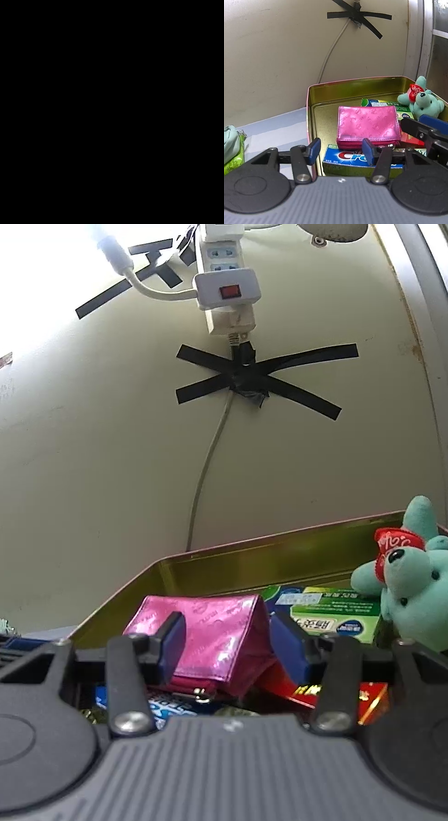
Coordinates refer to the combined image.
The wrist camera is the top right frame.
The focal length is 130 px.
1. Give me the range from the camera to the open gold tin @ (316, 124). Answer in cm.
The open gold tin @ (316, 124) sits about 29.9 centimetres away.
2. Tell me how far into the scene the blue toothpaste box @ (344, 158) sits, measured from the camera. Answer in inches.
7.0 inches, roughly.
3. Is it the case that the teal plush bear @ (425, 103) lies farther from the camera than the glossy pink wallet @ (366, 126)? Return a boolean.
true
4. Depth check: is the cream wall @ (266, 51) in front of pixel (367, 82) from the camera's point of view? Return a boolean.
true
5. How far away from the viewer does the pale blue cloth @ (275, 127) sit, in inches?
The pale blue cloth @ (275, 127) sits about 11.7 inches away.
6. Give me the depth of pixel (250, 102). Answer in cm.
Roughly 29.4 centimetres.
